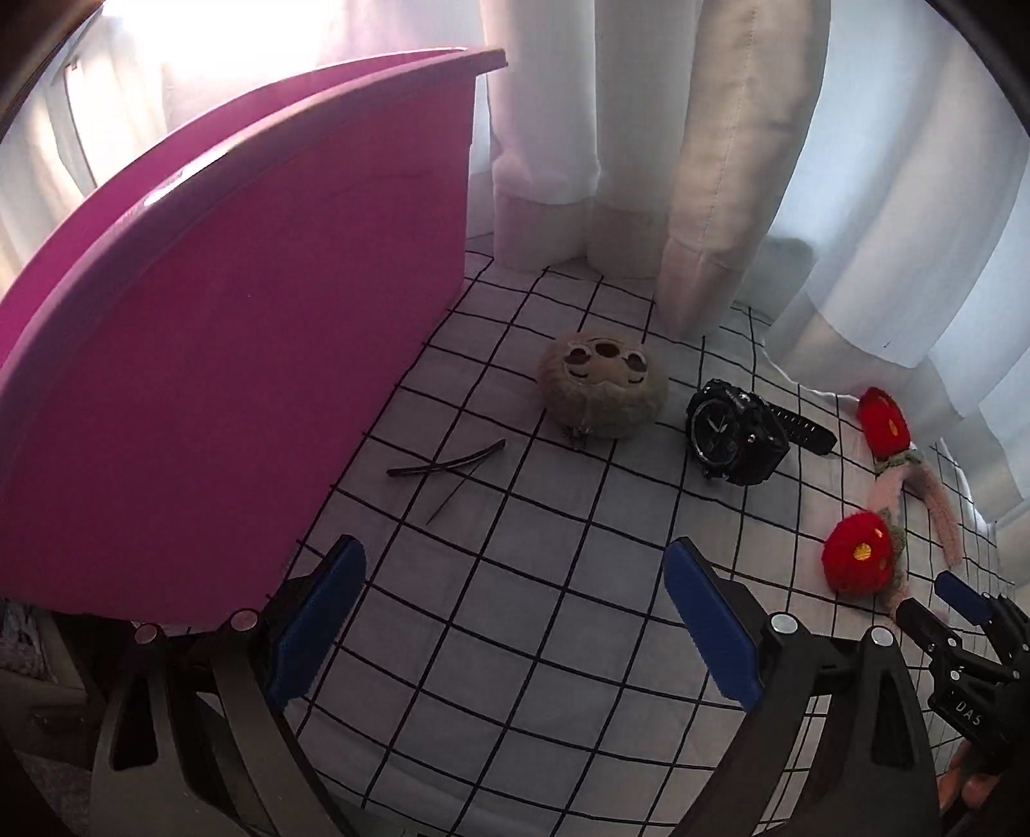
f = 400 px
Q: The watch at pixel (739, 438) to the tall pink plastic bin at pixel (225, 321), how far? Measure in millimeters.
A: They're about 233 mm apart.
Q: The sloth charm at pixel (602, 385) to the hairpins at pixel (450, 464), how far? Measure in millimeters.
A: They're about 95 mm apart.
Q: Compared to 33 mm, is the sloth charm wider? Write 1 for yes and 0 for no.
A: 1
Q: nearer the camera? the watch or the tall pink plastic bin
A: The tall pink plastic bin.
